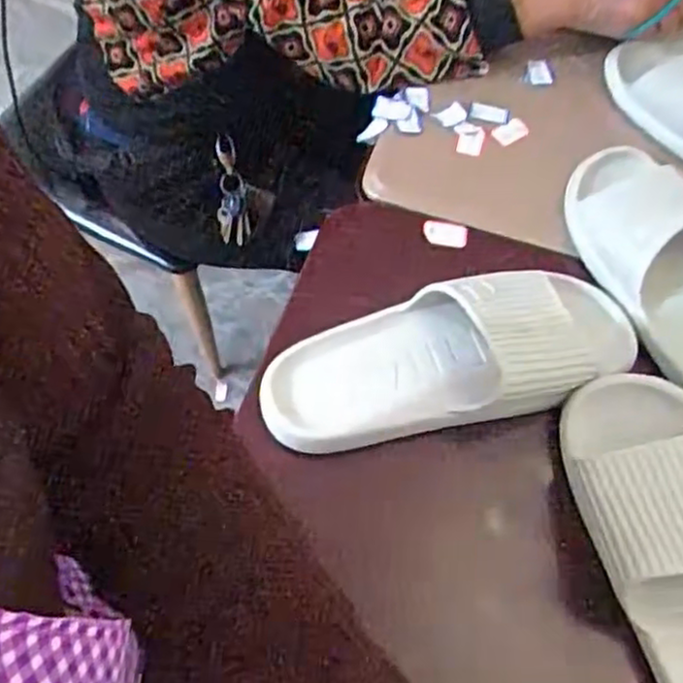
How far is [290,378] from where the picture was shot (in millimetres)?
525

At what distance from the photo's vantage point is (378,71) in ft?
2.271

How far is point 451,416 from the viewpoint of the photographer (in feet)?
1.726

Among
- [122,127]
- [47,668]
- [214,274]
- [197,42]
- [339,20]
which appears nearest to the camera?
[47,668]

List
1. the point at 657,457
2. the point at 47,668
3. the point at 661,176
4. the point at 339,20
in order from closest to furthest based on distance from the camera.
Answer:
the point at 47,668, the point at 657,457, the point at 661,176, the point at 339,20

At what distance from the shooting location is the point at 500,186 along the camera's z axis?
26.20 inches

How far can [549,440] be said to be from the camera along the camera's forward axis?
51.8cm

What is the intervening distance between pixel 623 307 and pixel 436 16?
326mm

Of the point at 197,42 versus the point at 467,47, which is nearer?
the point at 467,47

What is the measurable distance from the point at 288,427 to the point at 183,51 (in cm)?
49.5

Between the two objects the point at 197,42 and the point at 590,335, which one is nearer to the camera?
the point at 590,335

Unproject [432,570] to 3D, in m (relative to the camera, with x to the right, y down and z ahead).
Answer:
(0.065, 0.163, 0.525)

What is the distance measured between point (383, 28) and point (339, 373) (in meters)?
0.358

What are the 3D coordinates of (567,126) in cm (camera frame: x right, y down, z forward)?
(21.3, -20.3, 67.2)

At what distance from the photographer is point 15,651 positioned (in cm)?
19.2

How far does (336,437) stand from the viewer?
1.680 feet

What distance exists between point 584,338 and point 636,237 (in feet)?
0.322

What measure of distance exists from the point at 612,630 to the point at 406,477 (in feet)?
0.542

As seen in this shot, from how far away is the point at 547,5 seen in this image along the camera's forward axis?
69.5 centimetres

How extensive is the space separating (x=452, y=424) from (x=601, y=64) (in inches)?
16.74

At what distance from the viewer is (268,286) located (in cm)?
150.4

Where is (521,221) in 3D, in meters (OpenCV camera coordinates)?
(0.165, -0.110, 0.658)

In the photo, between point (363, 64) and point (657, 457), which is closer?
point (657, 457)
